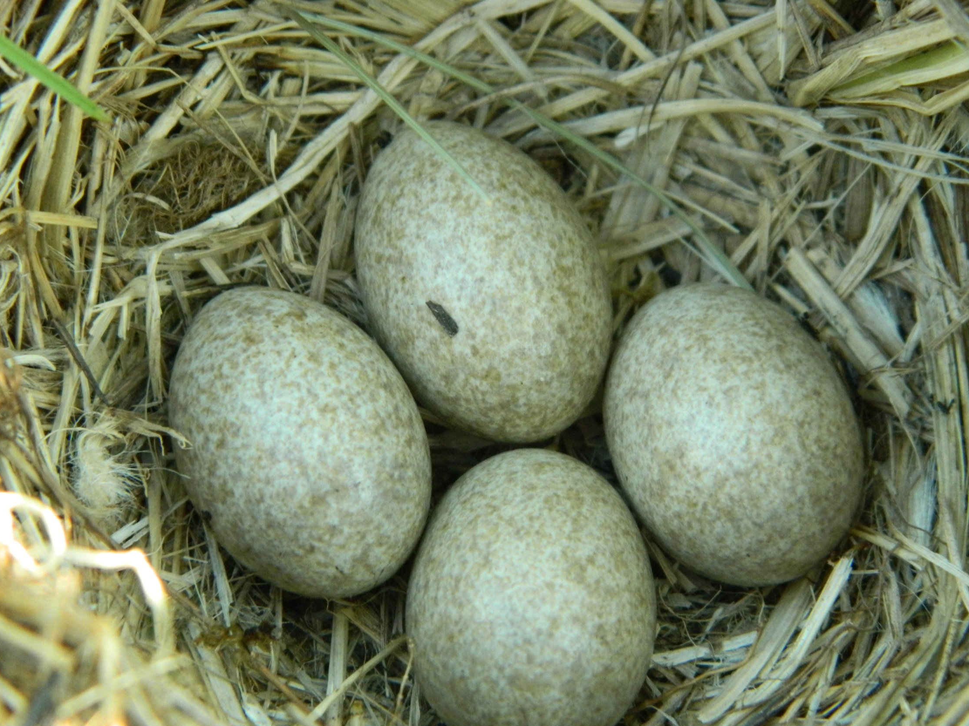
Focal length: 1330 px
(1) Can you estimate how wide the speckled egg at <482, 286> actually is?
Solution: The speckled egg at <482, 286>: about 19 mm.
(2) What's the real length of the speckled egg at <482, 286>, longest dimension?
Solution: Somewhere around 26 mm.
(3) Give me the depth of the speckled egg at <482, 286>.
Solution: That's 102 mm.
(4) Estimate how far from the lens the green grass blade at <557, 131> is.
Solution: About 109 mm.
